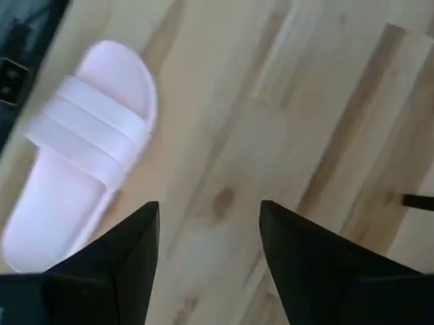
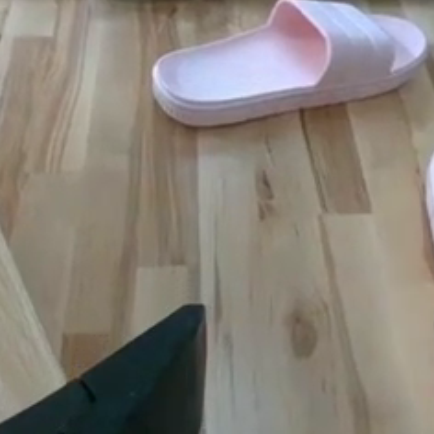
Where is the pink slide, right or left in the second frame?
right

